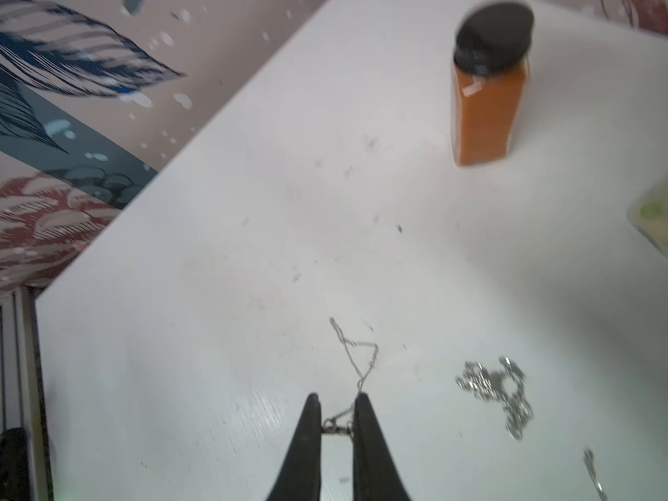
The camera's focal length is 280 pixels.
If you stretched a string from the little amber jar near x=486, y=107 straight to the white table near x=241, y=216, how long would it be? (Unit: cm)

26.4 centimeters

The little amber jar near x=486, y=107 or the white table near x=241, y=216, farther from camera?

the white table

Which is closer to the camera if you compare pixel x=639, y=209 and pixel x=276, y=404?

pixel x=639, y=209

Please report the distance between the lens and pixel x=348, y=264. (Unit: cm)

26.7 centimeters

How much distance separates the camera from pixel x=170, y=363? (Unit: cm)

30.5 centimeters

From where this photo was taken, how far away is pixel x=87, y=103? (Unit: cm)

37.5 centimeters

distance from camera to pixel x=286, y=415? (Unit: cm)

24.4 centimeters

What depth would a depth sensor at the camera report for pixel x=149, y=328? (Unit: cm)

33.2 centimeters

